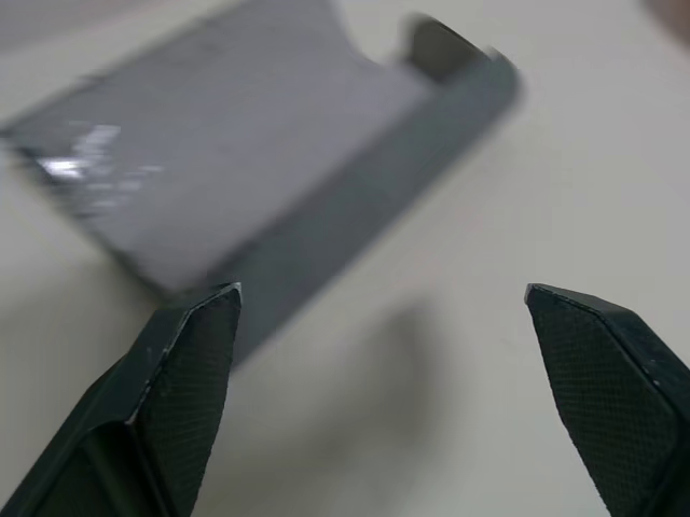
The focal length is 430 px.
Prompt: How far from the camera would you say point x=349, y=433 is? (Unit: inches)
Response: approximately 4.4 in

Prompt: Please estimate how far point x=610, y=475 lies from point x=349, y=433. (Unit: inches)
Response: approximately 2.4 in

Prompt: Looking at this photo, what's the depth of point x=372, y=257? (Unit: inches)
Response: approximately 5.7 in

Prompt: How far away does point x=215, y=309 sit from the point where this was shot? (Unit: inches)
Response: approximately 3.3 in

Prompt: Find the depth of point x=377, y=371. (Unit: inches)
Response: approximately 4.8 in

